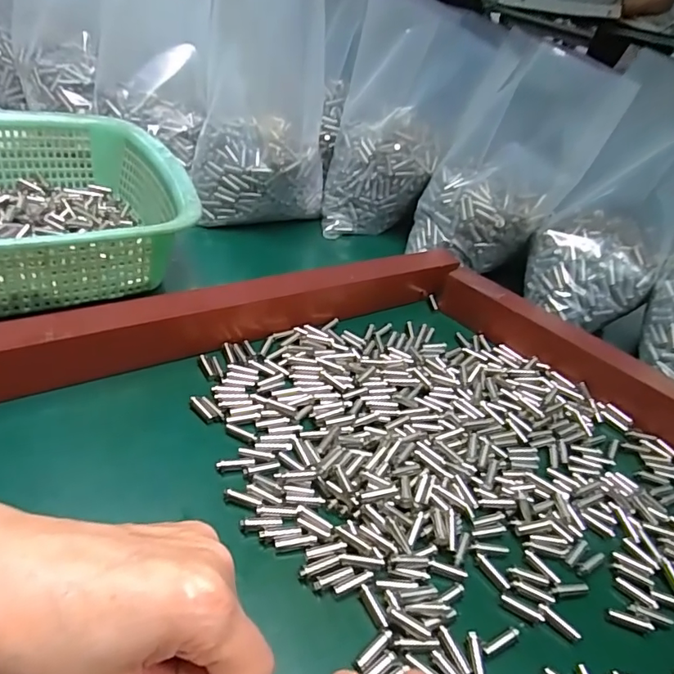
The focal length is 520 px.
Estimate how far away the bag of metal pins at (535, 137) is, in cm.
46.1
